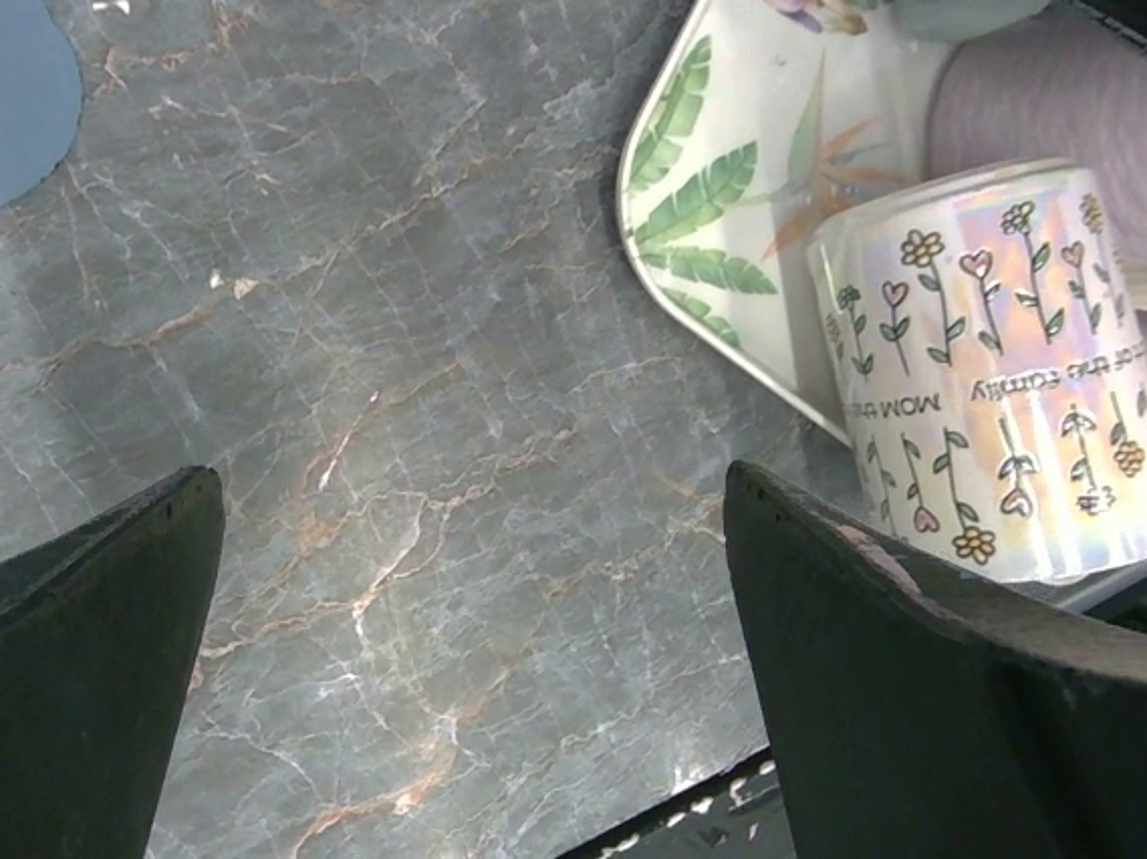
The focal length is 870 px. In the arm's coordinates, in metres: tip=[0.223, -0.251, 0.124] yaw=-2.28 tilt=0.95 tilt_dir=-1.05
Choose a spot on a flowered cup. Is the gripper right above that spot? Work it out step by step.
Flowered cup: pixel (978, 319)
Spot straight below the gripper: (308, 441)
Offset right in the picture ≈ 0.172 m
Offset up in the picture ≈ 0.033 m
Picture right, in the arm's axes = (cos(yaw), sin(yaw)) = (cos(-2.28), sin(-2.28)) = (-0.651, -0.759)
Picture up, in the arm's axes = (-sin(yaw), cos(yaw)) = (0.759, -0.651)
Move = offset right · picture right + offset up · picture up = 0.172 · (-0.651, -0.759) + 0.033 · (0.759, -0.651) = (-0.087, -0.152) m
Target = tip + move = (0.223, -0.251) + (-0.087, -0.152) = (0.136, -0.403) m
Distance to move = √((-0.087)² + (-0.152)²) = 0.175 m
Lined up (within 0.02 m)? 0.175 ≥ 0.02, so no
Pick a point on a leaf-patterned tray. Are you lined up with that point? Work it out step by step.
Leaf-patterned tray: pixel (777, 132)
Spot straight below the gripper: (308, 441)
Offset right in the picture ≈ 0.169 m
Offset up in the picture ≈ 0.104 m
Picture right, in the arm's axes = (cos(yaw), sin(yaw)) = (cos(-2.28), sin(-2.28)) = (-0.651, -0.759)
Picture up, in the arm's axes = (-sin(yaw), cos(yaw)) = (0.759, -0.651)
Move = offset right · picture right + offset up · picture up = 0.169 · (-0.651, -0.759) + 0.104 · (0.759, -0.651) = (-0.031, -0.196) m
Target = tip + move = (0.223, -0.251) + (-0.031, -0.196) = (0.192, -0.447) m
Distance to move = √((-0.031)² + (-0.196)²) = 0.198 m
Lined up (within 0.02 m)? 0.198 ≥ 0.02, so no
